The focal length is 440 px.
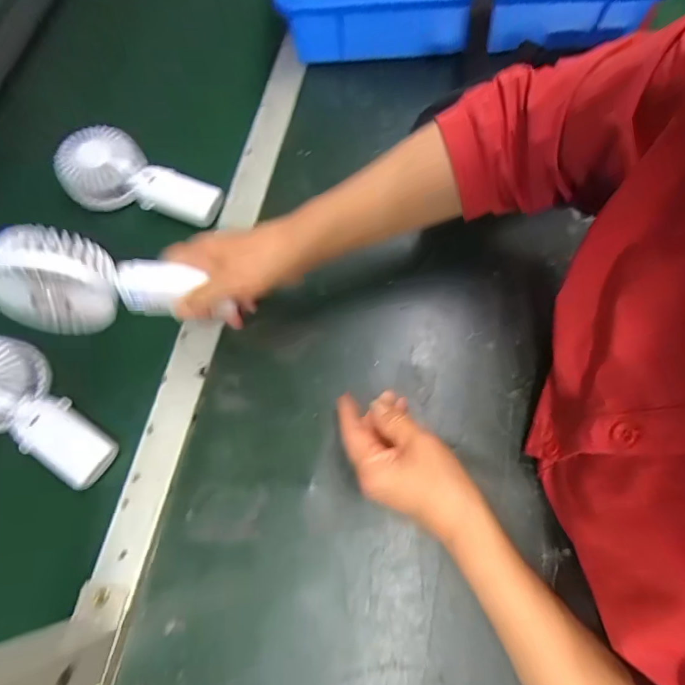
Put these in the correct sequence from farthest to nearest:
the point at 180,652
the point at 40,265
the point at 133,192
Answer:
the point at 133,192 → the point at 180,652 → the point at 40,265

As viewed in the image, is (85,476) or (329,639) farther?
(85,476)

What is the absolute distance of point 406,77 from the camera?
548 millimetres

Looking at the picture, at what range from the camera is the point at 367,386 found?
420mm

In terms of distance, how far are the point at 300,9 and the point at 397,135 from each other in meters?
0.17

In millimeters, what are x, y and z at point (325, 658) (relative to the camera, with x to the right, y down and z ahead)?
(-13, 250, 340)

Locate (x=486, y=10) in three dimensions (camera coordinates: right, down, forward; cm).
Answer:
(14.6, -33.6, 45.2)

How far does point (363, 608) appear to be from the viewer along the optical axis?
35.2 cm

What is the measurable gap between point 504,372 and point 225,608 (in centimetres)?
31.9

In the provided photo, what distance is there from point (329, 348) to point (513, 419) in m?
0.18

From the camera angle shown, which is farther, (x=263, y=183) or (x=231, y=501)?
(x=263, y=183)

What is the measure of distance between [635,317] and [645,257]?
0.04 metres

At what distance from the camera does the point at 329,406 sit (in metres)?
0.41

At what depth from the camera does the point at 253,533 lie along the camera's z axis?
376 mm

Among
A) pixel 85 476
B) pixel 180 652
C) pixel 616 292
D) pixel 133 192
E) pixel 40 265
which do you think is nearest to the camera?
pixel 616 292

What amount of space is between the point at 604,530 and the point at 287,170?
0.46 metres

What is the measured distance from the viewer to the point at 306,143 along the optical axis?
520 mm

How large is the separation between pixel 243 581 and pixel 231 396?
0.530 feet

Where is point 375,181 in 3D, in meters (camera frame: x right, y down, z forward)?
(0.025, -0.124, 0.342)

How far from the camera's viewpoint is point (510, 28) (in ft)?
1.63

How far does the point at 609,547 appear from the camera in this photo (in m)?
0.24

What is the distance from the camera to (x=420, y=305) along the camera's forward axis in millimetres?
430

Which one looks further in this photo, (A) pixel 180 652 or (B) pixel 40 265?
(A) pixel 180 652
